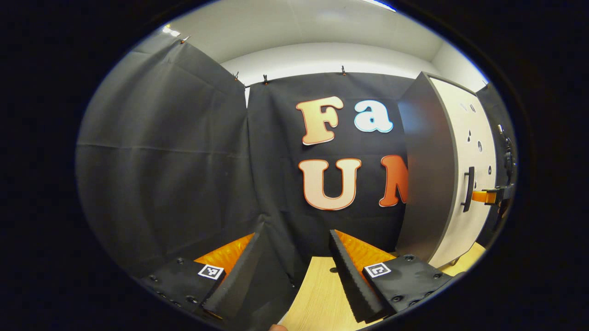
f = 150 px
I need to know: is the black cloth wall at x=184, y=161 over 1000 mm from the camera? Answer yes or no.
No
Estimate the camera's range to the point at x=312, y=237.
~849 mm
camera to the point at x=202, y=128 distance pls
~541 mm
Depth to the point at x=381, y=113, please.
~742 mm
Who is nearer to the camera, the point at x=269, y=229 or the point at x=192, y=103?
The point at x=192, y=103
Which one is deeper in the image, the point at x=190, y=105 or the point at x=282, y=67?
The point at x=282, y=67
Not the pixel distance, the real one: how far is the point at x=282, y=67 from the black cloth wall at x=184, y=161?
~1134 mm
